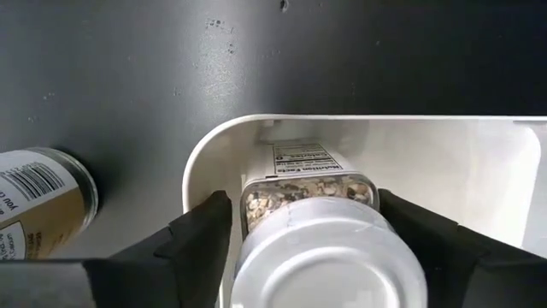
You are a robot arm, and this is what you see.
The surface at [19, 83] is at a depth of 16.0 centimeters.
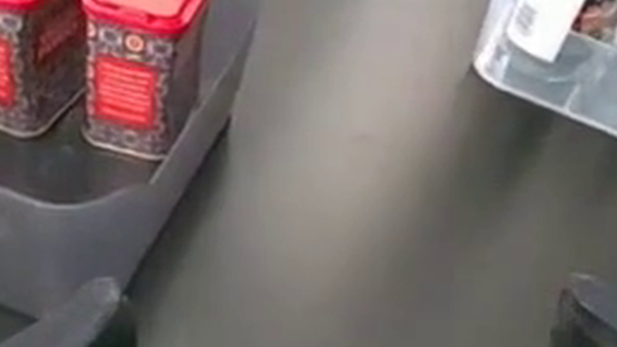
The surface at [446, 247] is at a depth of 39.8 centimeters.
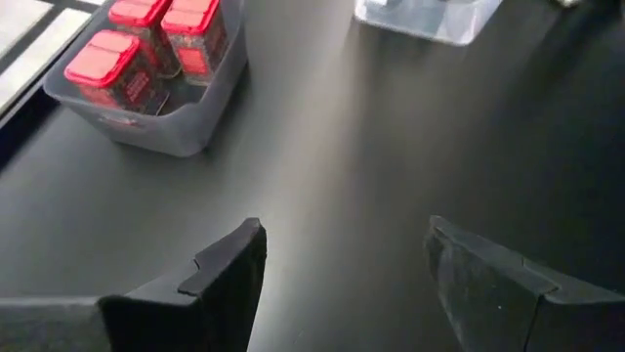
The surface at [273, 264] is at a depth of 31.0 centimeters.
